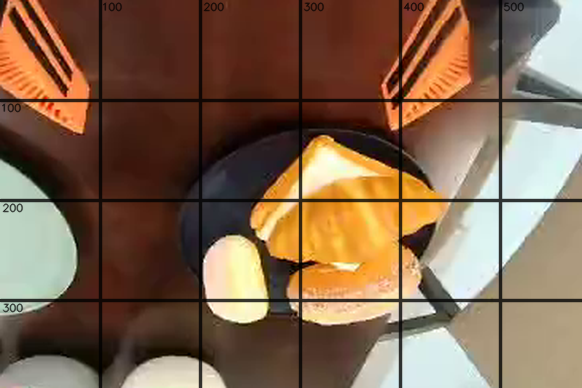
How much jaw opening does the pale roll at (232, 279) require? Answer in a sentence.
The pale roll at (232, 279) measures 61 millimetres across.
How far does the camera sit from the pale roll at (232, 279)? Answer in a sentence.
Seen from the camera, the pale roll at (232, 279) lies at a depth of 364 millimetres.
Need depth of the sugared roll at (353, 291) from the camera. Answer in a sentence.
The picture puts the sugared roll at (353, 291) at a depth of 372 millimetres.
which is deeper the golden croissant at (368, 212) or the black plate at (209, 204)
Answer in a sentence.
Of the golden croissant at (368, 212) and the black plate at (209, 204), the camera is farther from the black plate.
